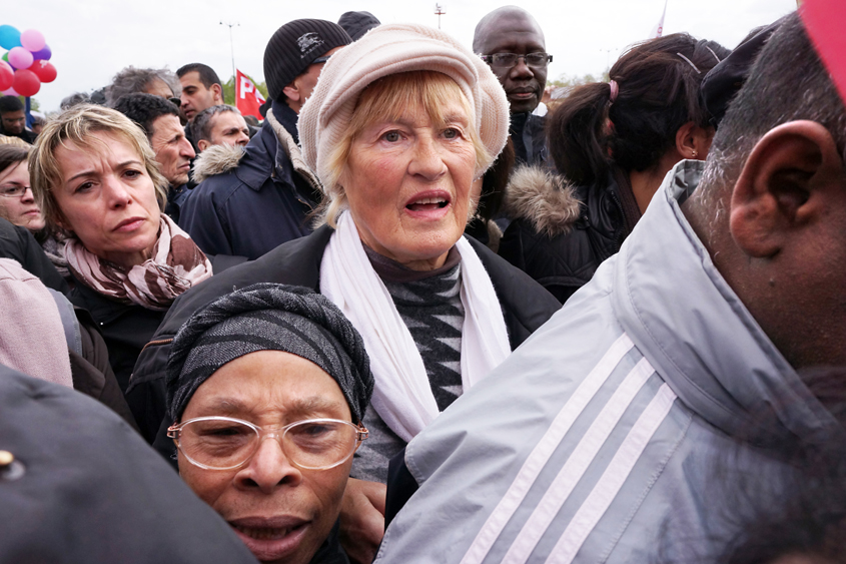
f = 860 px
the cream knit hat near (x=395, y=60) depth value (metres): 0.772
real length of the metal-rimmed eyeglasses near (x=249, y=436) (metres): 0.153
